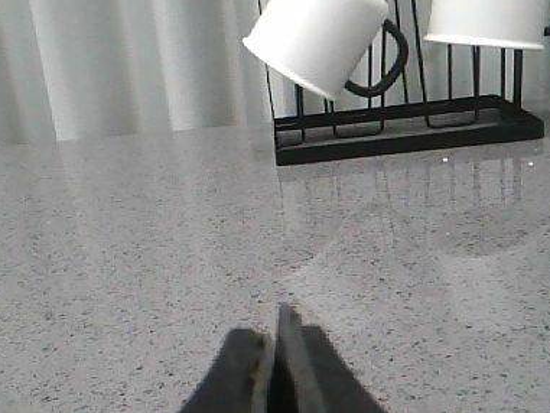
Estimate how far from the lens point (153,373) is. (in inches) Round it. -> Approximately 12 in.
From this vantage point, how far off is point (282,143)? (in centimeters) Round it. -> The camera is 67 cm from point (282,143).
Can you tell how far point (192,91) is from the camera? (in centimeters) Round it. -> Around 77 cm.
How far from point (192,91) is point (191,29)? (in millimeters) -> Just about 66 mm.
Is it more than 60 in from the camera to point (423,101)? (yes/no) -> No.
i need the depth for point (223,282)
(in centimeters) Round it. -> About 40 cm from the camera.
